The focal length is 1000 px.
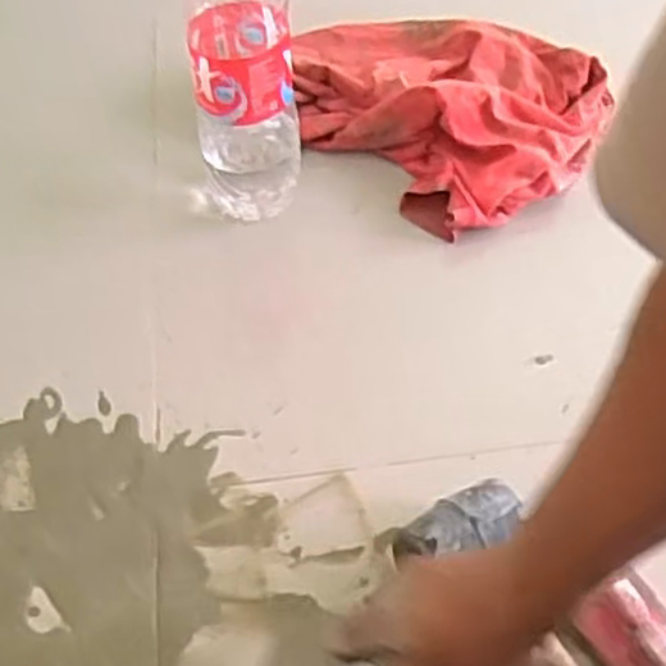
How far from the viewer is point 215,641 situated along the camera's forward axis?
68.9 cm

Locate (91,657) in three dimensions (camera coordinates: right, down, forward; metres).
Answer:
(-0.159, 0.214, 0.690)

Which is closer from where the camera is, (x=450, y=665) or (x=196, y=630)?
(x=450, y=665)

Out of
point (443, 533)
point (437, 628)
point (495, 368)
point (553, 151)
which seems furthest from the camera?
point (553, 151)

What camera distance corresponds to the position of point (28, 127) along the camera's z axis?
4.627 ft

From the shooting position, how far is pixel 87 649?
2.273ft

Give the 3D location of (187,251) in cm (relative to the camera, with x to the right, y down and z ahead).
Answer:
(-12.9, -7.4, 89.9)

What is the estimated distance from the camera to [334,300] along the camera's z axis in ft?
2.848

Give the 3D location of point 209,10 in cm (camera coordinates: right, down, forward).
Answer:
(-10.1, -26.5, 81.1)

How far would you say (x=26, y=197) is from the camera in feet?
3.118

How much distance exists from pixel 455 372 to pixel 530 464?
102mm

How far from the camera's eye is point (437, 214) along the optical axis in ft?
2.974

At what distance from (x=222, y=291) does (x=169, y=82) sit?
29.6cm

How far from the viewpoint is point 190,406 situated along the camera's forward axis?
80.2 cm

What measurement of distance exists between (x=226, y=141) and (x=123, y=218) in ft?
0.408

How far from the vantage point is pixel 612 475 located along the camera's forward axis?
431 mm

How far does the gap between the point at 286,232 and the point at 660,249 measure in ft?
1.957

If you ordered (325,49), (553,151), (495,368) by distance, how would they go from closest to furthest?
(495,368), (553,151), (325,49)

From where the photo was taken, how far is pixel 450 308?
0.866 metres

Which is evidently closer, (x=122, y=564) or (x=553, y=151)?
(x=122, y=564)

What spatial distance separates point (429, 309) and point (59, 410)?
315mm

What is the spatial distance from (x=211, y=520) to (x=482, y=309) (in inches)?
11.55

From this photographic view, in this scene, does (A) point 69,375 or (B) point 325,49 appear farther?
(B) point 325,49
